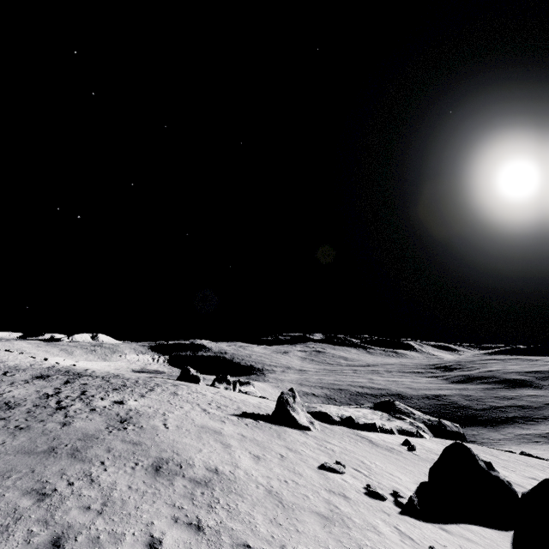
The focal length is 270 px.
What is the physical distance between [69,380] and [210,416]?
60.8 ft

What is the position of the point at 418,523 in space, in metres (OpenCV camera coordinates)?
(4.96, 8.61, 9.48)

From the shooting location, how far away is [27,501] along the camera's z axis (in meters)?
6.98

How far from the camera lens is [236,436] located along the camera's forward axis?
14344mm

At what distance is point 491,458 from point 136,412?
31.6 metres

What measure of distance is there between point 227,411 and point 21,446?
40.3 ft

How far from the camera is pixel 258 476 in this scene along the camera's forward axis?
10156mm

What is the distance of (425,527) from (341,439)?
11.2 meters

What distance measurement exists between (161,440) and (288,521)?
22.3 ft

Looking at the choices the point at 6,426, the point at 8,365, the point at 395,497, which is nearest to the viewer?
the point at 395,497

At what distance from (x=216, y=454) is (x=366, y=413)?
30028 mm

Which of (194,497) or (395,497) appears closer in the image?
(194,497)

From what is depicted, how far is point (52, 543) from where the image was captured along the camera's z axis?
18.6 ft

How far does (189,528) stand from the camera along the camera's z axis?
664 cm

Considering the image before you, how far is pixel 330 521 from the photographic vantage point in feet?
26.8

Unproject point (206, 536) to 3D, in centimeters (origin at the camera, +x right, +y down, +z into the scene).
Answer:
(-161, 618, 647)

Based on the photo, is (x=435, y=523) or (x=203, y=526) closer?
(x=203, y=526)

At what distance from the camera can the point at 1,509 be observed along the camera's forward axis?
658cm

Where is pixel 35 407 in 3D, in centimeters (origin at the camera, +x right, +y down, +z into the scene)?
(-1417, 786, 1628)

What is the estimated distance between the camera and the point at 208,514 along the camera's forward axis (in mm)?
7312

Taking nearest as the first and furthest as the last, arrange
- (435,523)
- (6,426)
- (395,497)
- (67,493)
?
(67,493) < (435,523) < (395,497) < (6,426)

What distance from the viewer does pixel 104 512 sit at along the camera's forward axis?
22.4 feet

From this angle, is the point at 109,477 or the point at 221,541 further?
the point at 109,477
